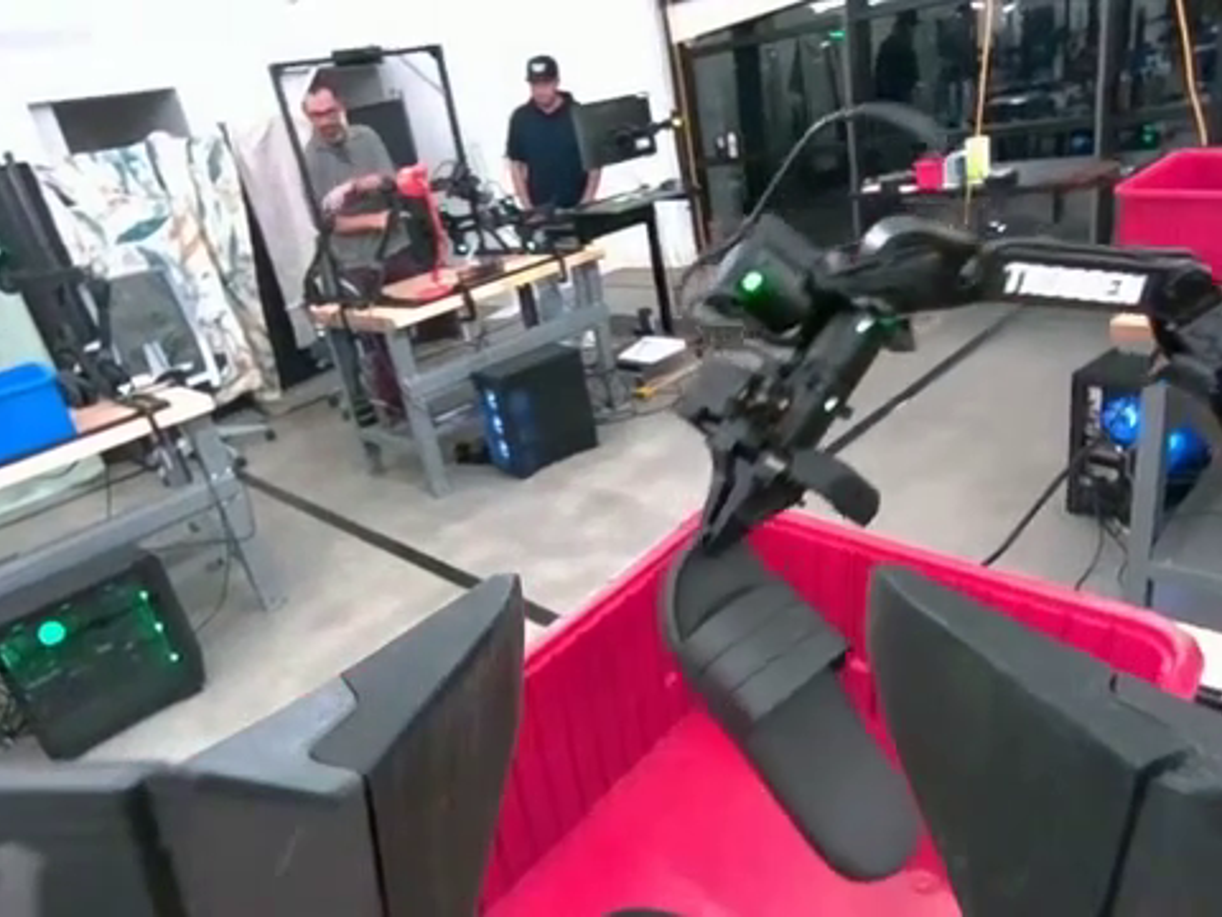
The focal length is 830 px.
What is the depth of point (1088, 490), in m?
2.533
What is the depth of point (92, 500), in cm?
443.1
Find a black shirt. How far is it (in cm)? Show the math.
Position in the image: (546, 149)
Edge pixels: (513, 160), (578, 148)
Size in pixels = sqrt((578 - 513)**2 + (160 - 148)**2) = 66 px
Physical size ~ 35.1 cm
Distance = focal length * physical size / size in pixels = 830 * 35.1 / 66 = 441.4 cm
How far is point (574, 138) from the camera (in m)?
4.293
